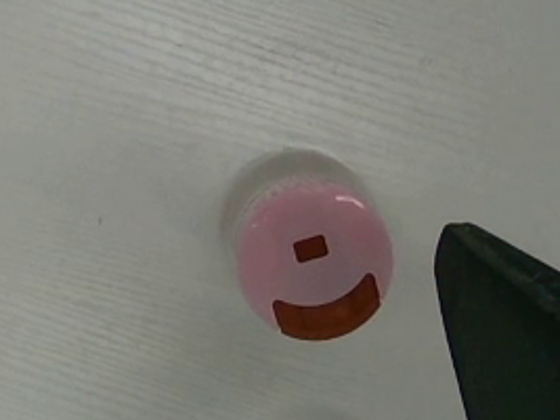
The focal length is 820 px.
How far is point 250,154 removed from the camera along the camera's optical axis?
343 mm

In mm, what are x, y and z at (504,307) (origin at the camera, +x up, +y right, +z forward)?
(-14, 31, 119)

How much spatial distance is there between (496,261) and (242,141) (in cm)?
22.8

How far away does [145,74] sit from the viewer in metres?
0.34

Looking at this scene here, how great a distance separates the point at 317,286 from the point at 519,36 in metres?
0.16

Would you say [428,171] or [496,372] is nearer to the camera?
[496,372]

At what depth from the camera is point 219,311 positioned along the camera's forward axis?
349 millimetres

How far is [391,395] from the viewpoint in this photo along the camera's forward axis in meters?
0.35

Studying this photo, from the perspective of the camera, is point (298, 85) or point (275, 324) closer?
point (275, 324)

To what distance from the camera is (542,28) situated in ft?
1.13

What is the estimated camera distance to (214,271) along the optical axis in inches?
13.67

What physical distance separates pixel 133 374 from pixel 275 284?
0.13 m

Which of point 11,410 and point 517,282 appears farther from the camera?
point 11,410

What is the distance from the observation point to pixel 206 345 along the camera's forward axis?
1.148 feet

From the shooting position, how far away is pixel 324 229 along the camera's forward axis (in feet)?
0.79

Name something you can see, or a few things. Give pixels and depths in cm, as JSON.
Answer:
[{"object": "pink-capped jar", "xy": [311, 265], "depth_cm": 24.1}]

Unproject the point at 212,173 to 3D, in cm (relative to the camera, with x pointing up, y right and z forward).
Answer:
(1.6, -2.8, 34.4)

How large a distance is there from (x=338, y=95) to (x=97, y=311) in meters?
0.14
